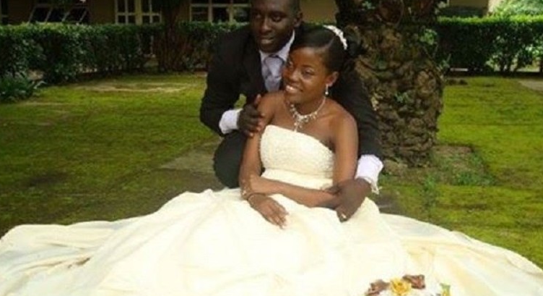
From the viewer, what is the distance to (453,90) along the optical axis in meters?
13.8

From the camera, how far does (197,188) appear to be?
625 cm

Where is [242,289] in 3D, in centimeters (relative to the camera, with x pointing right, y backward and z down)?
(-12, -298, 56)

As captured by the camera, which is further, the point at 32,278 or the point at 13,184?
the point at 13,184

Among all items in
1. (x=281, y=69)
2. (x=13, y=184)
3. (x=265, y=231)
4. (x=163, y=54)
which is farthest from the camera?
(x=163, y=54)

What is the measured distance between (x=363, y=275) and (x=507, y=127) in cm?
689

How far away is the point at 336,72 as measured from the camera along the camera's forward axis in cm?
345

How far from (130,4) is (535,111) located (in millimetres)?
14102

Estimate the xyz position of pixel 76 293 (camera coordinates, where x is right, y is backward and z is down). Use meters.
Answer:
(-0.81, -3.08, 0.60)

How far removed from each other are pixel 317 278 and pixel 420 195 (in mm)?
3191

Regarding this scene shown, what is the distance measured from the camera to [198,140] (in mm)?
8590

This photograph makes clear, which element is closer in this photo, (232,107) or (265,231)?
(265,231)

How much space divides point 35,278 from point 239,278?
1.04m

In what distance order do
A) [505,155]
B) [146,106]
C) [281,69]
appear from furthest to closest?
[146,106] > [505,155] > [281,69]

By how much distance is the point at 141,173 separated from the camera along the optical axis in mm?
6819

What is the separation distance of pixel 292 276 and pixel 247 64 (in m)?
1.37

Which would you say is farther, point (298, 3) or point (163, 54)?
point (163, 54)

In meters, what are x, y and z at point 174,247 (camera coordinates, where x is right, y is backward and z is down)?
(-0.41, -3.13, 0.42)

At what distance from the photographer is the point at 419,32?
693cm

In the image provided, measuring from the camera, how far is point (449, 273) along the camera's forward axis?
11.7 ft

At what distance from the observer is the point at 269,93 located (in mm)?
3681

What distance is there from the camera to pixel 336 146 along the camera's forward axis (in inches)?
139

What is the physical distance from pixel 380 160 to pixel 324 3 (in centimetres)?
1814
